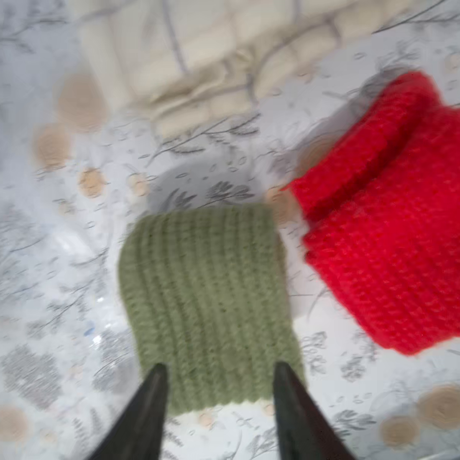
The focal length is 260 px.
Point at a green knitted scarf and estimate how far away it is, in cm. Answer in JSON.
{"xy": [202, 270], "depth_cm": 15.2}
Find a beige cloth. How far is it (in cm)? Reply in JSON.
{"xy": [186, 59], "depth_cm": 13.9}
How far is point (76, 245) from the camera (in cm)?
20.9
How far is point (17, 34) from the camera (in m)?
0.18
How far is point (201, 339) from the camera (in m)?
0.16
